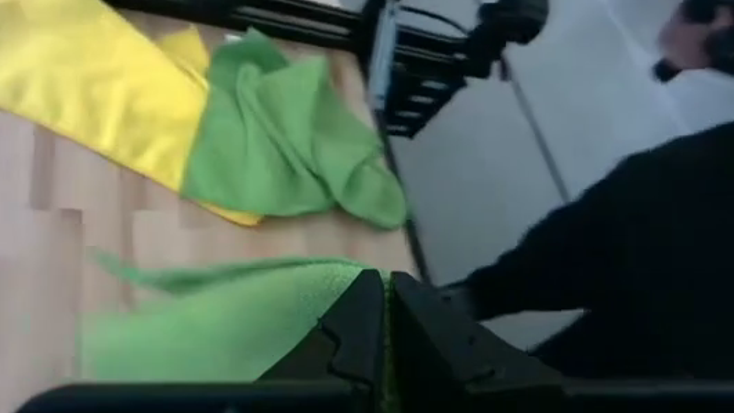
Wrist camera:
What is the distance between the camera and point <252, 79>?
about 536 millimetres

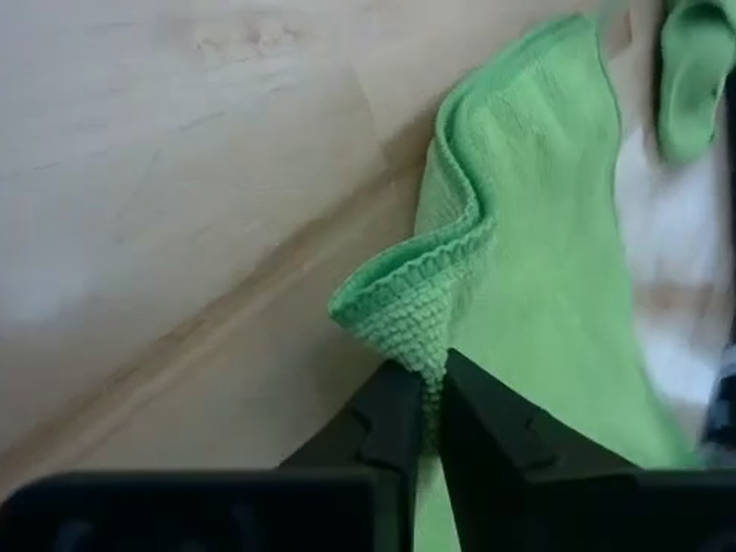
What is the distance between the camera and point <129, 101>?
about 77 millimetres

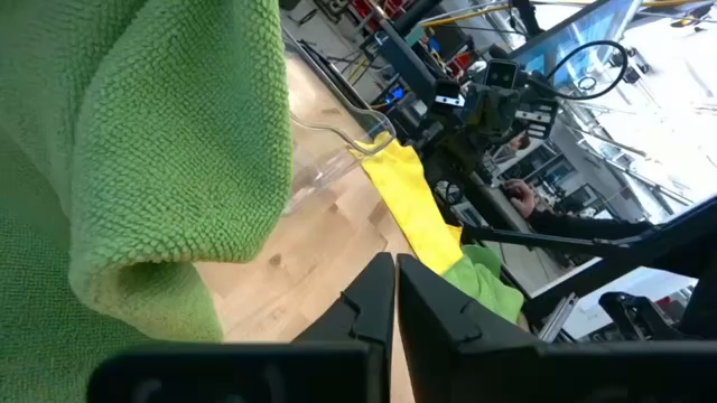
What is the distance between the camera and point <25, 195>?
about 152 millimetres

